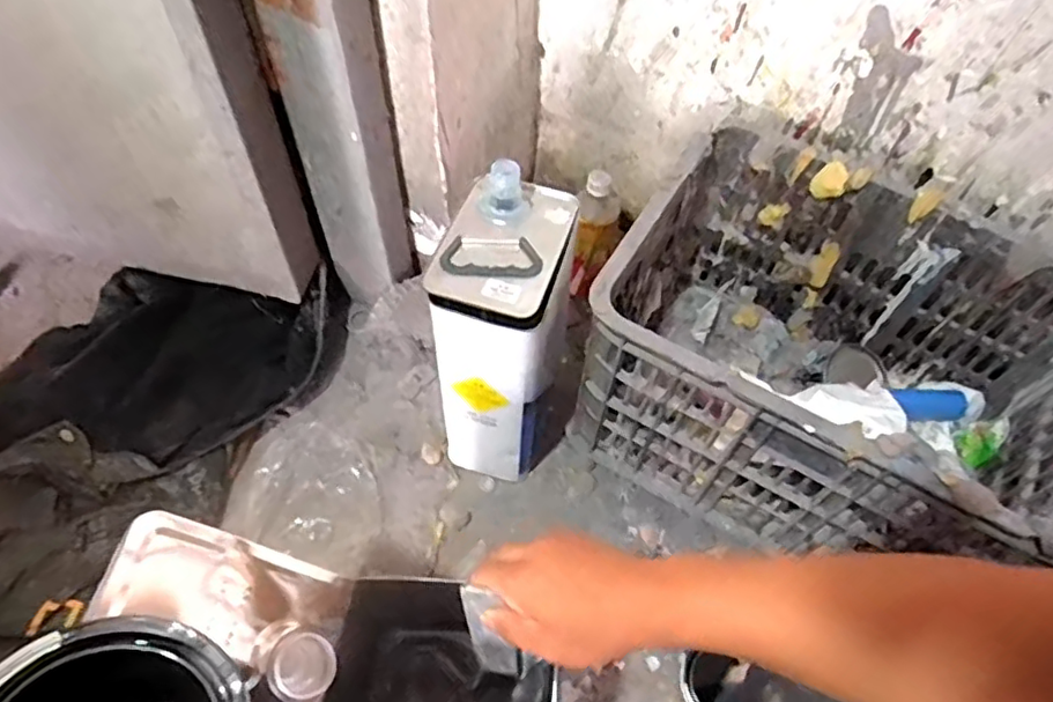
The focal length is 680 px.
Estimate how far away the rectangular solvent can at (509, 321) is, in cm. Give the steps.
Opposite edges: (509, 160), (478, 473)
Real size ≈ 34.8 cm
Size in the image = √((509 − 478)² + (473 − 160)²) = 315 px
Depth = focal length × real size / size in the image = 680 × 34.8 / 315 = 75.1 cm
